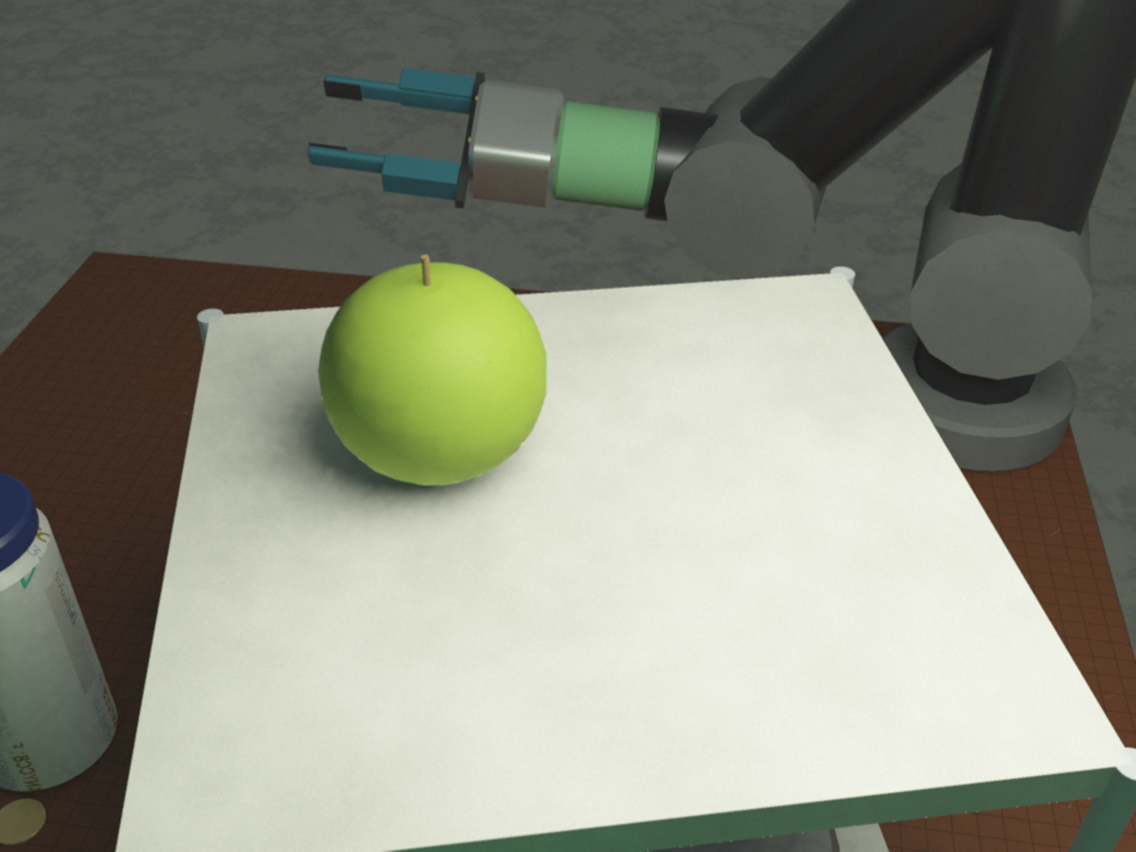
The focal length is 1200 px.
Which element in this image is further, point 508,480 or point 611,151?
point 611,151

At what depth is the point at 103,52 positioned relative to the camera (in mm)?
3284

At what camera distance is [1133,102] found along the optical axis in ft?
10.05

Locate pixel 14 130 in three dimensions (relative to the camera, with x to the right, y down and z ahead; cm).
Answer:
(-134.0, -71.6, 290.1)

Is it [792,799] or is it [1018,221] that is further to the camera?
[1018,221]

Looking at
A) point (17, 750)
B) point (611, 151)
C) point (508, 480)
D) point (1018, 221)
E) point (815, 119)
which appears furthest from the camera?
point (611, 151)

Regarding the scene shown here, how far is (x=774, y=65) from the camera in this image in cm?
323.9

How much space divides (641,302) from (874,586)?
0.581ft

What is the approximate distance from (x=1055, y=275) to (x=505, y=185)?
352 millimetres

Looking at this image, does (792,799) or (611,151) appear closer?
(792,799)

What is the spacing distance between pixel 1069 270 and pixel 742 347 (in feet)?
0.91

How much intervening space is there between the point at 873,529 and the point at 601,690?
0.12 metres

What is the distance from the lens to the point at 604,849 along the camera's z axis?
320mm

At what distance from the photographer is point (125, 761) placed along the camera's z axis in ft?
1.91

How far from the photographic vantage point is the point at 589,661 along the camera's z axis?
356mm

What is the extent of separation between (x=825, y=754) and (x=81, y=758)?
387mm

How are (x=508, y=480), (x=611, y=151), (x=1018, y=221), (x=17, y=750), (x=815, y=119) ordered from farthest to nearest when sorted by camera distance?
1. (x=611, y=151)
2. (x=815, y=119)
3. (x=1018, y=221)
4. (x=17, y=750)
5. (x=508, y=480)

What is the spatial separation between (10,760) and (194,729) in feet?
0.87

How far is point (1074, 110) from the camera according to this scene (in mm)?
625

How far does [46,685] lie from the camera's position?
52.9cm

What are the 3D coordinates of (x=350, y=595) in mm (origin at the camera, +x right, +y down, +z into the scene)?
(-68, 53, 376)

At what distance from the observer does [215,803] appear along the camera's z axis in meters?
0.32

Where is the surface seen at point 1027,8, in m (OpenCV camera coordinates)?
(0.235, -0.214, 0.613)
